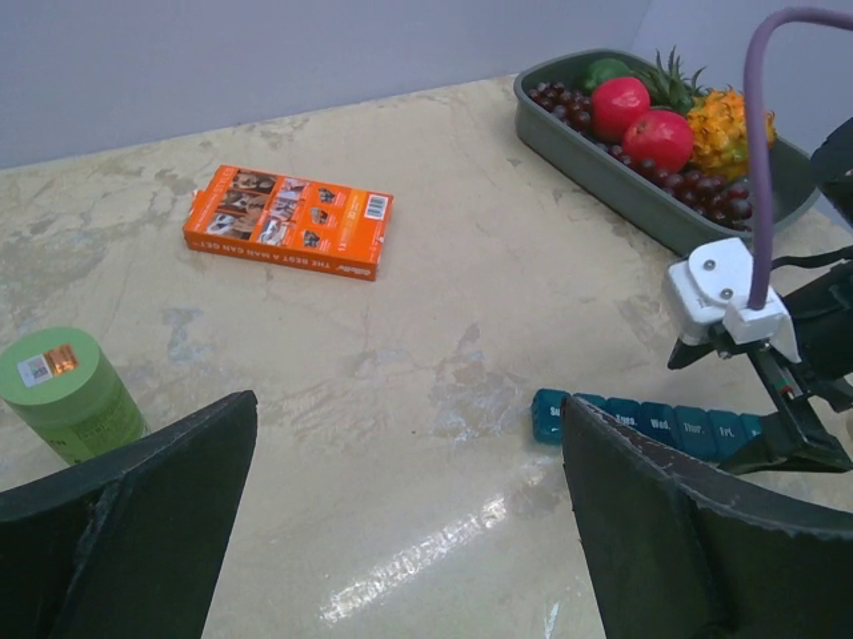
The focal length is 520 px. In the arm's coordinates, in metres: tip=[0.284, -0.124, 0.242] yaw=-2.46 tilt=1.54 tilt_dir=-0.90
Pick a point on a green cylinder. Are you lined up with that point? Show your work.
Green cylinder: at (67, 393)
Where the gripper would land if lowered vertically: (376, 596)
Offset right in the image ≈ -0.167 m
Offset up in the image ≈ 0.069 m
Image right, in the arm's axes = (cos(yaw), sin(yaw)) = (cos(-2.46), sin(-2.46)) = (-0.777, -0.630)
Image up, in the arm's axes = (-sin(yaw), cos(yaw)) = (0.630, -0.777)
Move = offset right * image right + offset up * image up = -0.167 * (-0.777, -0.630) + 0.069 * (0.630, -0.777) = (0.173, 0.052) m
Target = tip + move = (0.284, -0.124) + (0.173, 0.052) = (0.457, -0.072) m
Distance to move = sqrt(0.173^2 + 0.052^2) = 0.181 m
Lined up (within 0.02 m)? 0.181 >= 0.02, so no
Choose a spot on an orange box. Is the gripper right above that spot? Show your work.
Orange box: at (287, 220)
Where the gripper would land if lowered vertically: (376, 596)
Offset right in the image ≈ -0.101 m
Offset up in the image ≈ 0.305 m
Image right, in the arm's axes = (cos(yaw), sin(yaw)) = (cos(-2.46), sin(-2.46)) = (-0.777, -0.630)
Image up, in the arm's axes = (-sin(yaw), cos(yaw)) = (0.630, -0.777)
Move = offset right * image right + offset up * image up = -0.101 * (-0.777, -0.630) + 0.305 * (0.630, -0.777) = (0.271, -0.173) m
Target = tip + move = (0.284, -0.124) + (0.271, -0.173) = (0.555, -0.297) m
Distance to move = sqrt(0.271^2 + (-0.173)^2) = 0.322 m
Lined up (within 0.02 m)? 0.322 >= 0.02, so no
